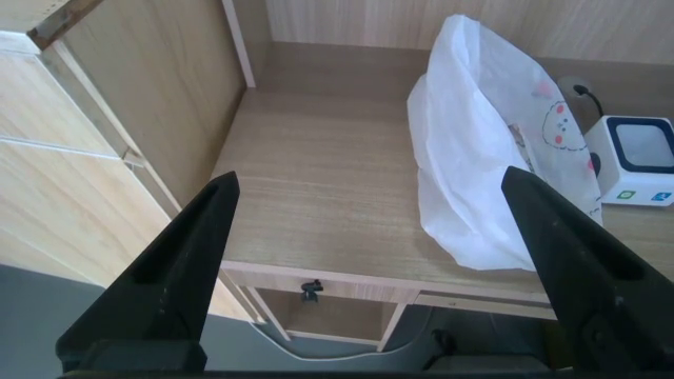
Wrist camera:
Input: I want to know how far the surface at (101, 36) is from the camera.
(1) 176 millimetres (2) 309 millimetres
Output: (2)
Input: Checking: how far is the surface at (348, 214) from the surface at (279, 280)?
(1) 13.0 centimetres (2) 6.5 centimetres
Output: (1)
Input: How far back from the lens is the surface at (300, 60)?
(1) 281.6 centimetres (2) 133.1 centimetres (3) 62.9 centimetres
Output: (3)
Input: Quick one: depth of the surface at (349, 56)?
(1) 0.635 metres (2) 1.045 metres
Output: (1)
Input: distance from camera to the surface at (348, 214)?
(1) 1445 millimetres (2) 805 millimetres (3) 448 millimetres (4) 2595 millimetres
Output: (3)
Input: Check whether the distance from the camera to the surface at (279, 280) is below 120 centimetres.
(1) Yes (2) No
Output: (1)
